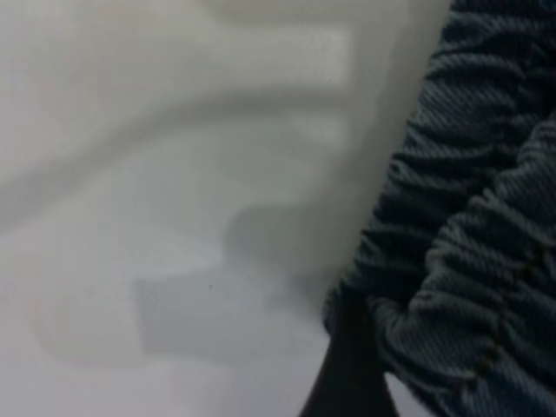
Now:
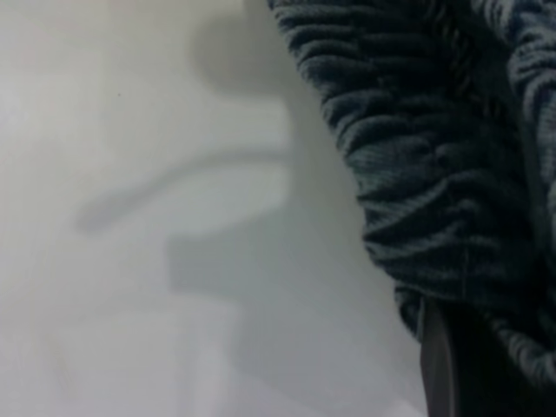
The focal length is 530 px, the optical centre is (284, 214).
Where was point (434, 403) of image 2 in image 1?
on the gripper
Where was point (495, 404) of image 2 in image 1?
on the gripper
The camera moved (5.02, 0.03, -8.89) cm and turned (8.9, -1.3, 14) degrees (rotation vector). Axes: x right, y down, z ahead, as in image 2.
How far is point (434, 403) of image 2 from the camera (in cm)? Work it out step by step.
In image 1: it moves with the camera, so can't triangulate
Depth ≈ 11.6 cm
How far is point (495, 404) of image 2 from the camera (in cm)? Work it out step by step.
In image 1: it moves with the camera, so can't triangulate
Depth ≈ 8.5 cm
